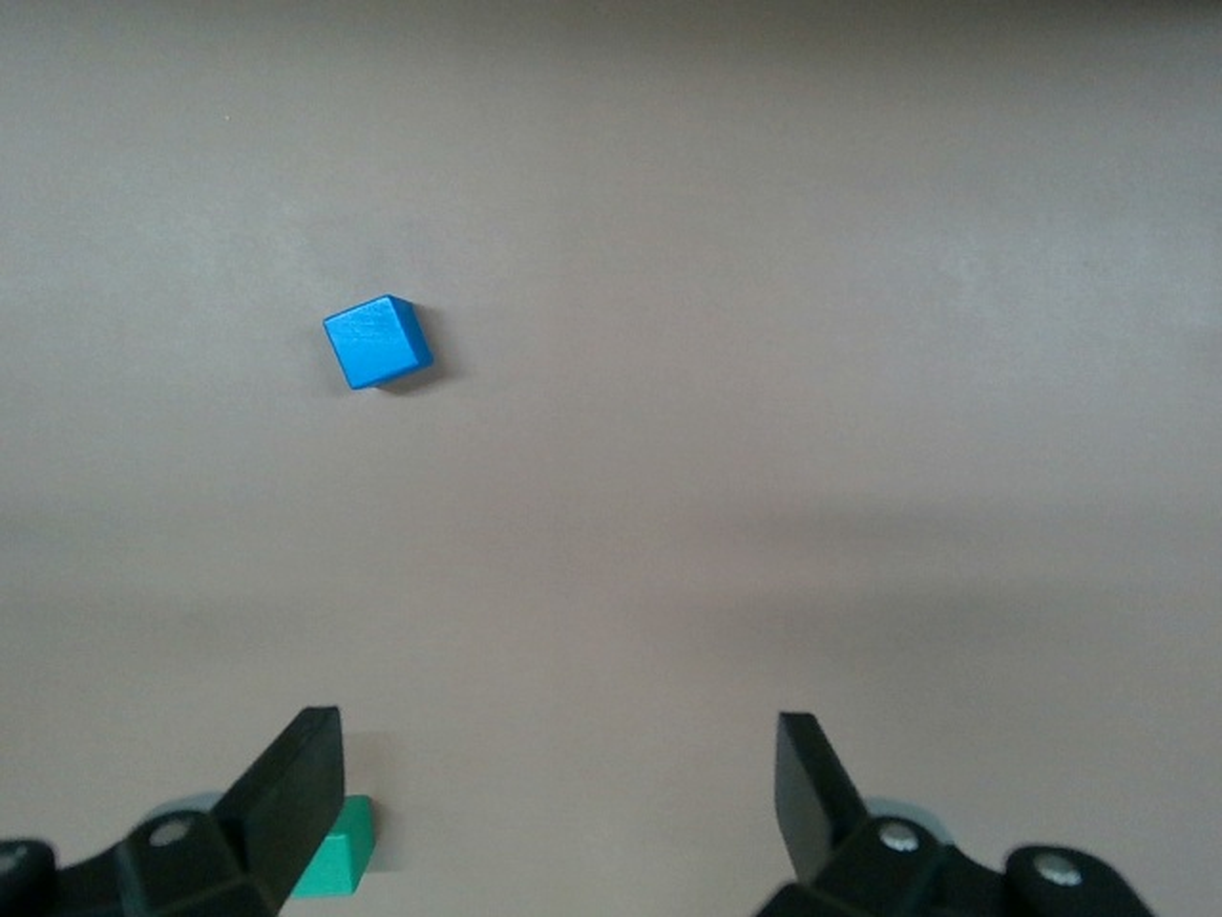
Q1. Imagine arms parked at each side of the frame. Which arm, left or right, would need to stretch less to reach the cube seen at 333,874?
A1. Left

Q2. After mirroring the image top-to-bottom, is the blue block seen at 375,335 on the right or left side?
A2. Left

